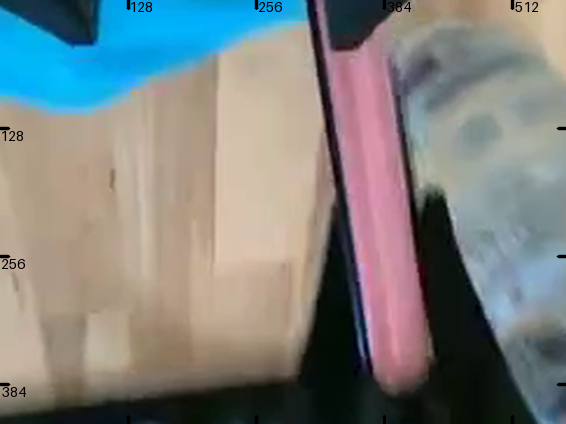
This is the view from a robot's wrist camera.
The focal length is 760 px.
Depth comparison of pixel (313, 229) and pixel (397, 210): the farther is pixel (313, 229).
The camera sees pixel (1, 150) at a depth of 29.4 centimeters.
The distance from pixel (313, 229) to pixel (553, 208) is 14.7 centimeters.
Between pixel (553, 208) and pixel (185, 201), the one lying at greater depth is pixel (185, 201).
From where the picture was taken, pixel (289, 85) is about 30.2 centimeters away.
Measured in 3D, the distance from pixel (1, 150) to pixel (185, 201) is 8.1 centimeters.
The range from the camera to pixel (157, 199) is 32.9 centimeters.
